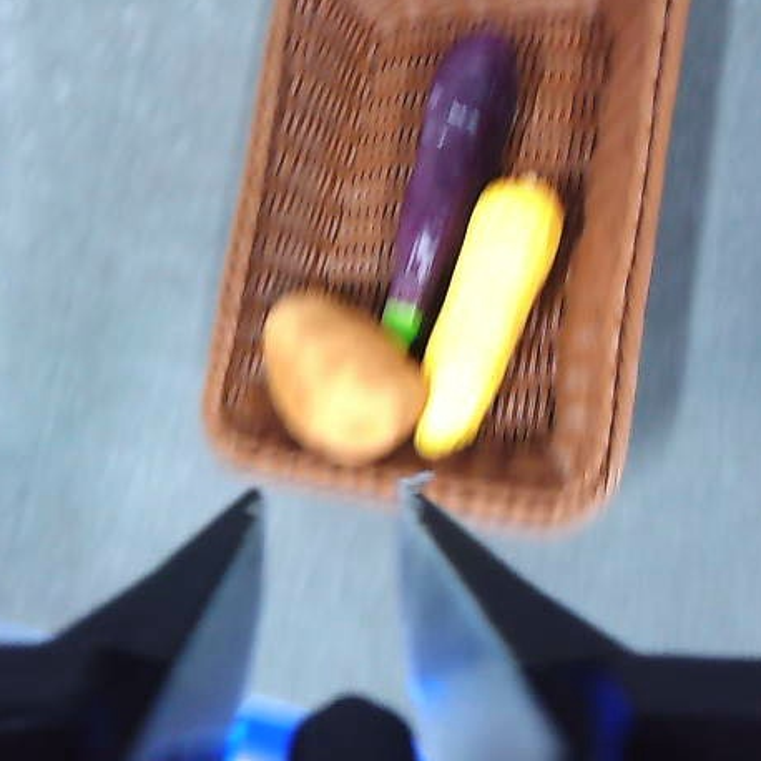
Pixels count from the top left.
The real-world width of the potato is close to 8.4 cm.
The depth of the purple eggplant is 34.4 cm.
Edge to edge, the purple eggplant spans 3.2 cm.
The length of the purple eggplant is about 15.0 cm.
